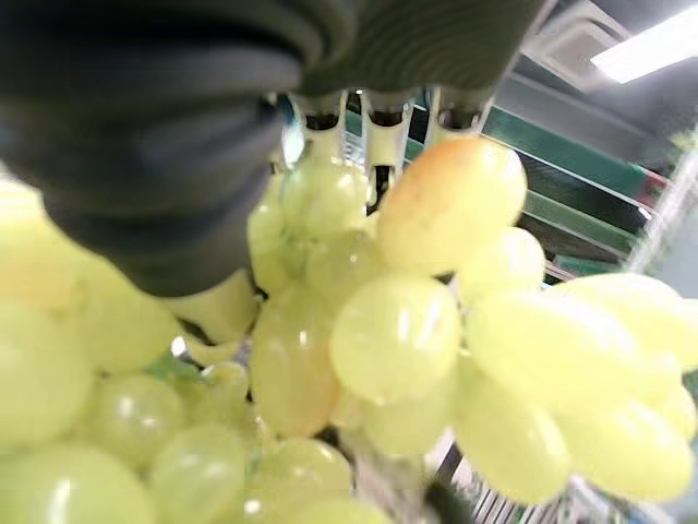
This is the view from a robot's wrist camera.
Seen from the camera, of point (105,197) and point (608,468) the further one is point (608,468).
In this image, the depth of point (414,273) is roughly 8.3 centimetres.
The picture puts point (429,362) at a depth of 7.6 centimetres.
